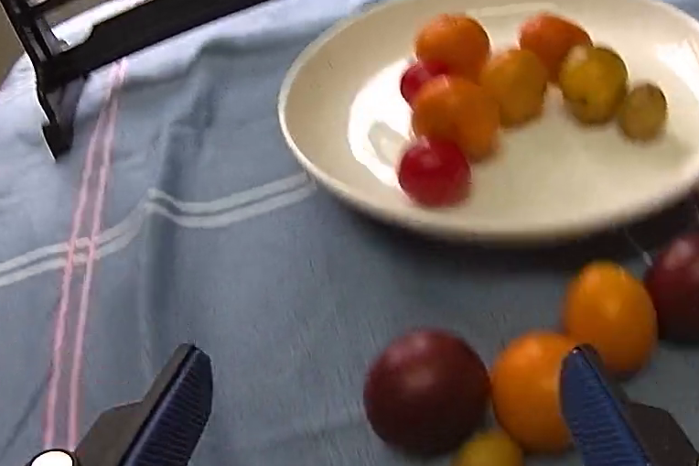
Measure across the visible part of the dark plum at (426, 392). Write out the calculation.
Real span ≈ 4.0 cm
Opposite edges: (377, 435), (475, 351)
Apparent span = √((475 − 377)² + (435 − 351)²) = 129 px
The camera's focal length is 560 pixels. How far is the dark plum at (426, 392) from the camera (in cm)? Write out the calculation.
Distance = focal length × real span ÷ apparent span = 560 × 4.0 ÷ 129 = 17.4 cm
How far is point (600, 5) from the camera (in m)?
0.348
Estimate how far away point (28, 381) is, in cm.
22.5
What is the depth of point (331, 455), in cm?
18.4
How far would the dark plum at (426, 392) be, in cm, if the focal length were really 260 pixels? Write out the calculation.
Distance = focal length × real span ÷ apparent span = 260 × 4.0 ÷ 129 = 8.1 cm
